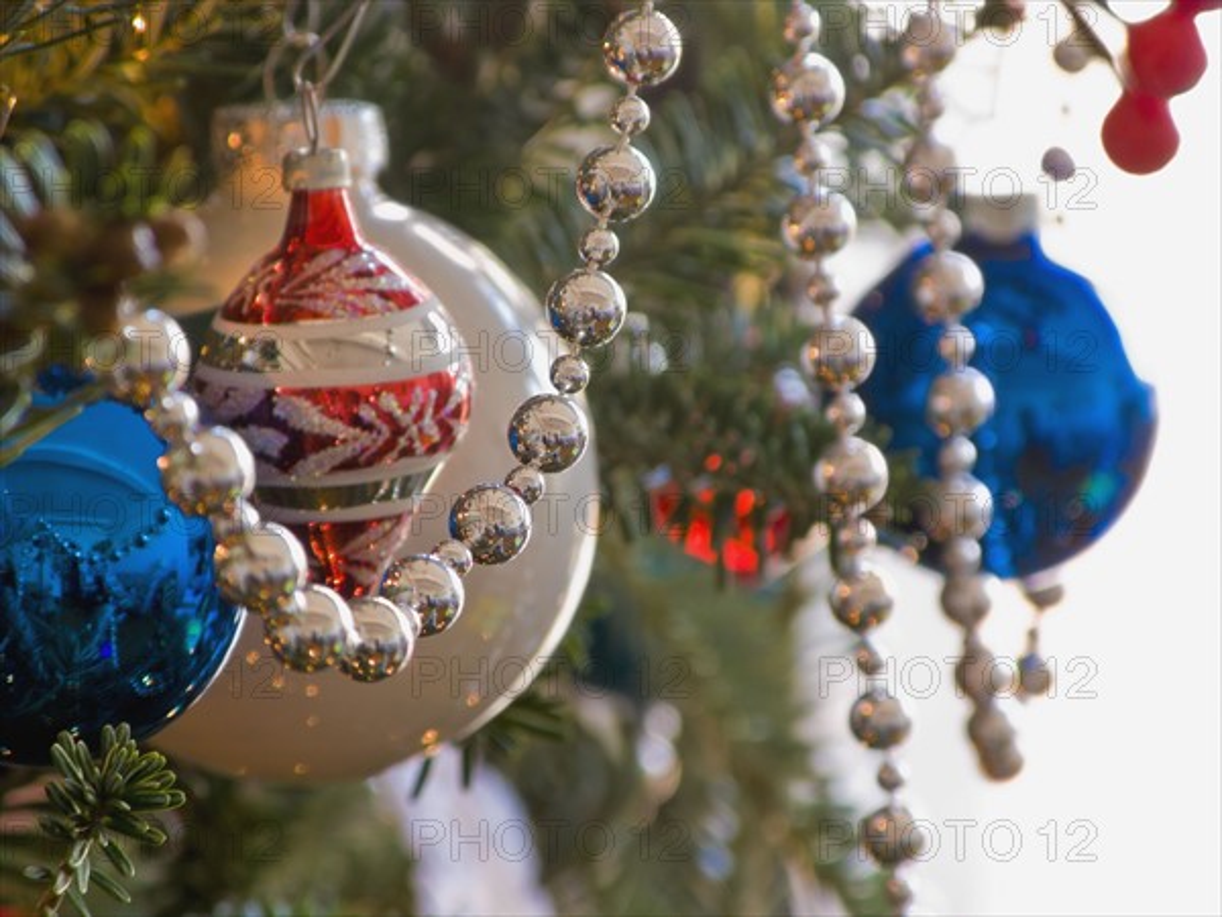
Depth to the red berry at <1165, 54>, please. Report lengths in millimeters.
About 379mm
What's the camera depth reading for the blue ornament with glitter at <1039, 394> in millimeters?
About 434mm
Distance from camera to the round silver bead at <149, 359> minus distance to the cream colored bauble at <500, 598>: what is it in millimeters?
About -60mm
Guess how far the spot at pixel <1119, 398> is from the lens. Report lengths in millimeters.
About 436mm
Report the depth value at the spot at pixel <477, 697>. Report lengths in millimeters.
About 378mm
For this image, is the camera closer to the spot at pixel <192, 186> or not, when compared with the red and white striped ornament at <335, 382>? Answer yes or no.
No
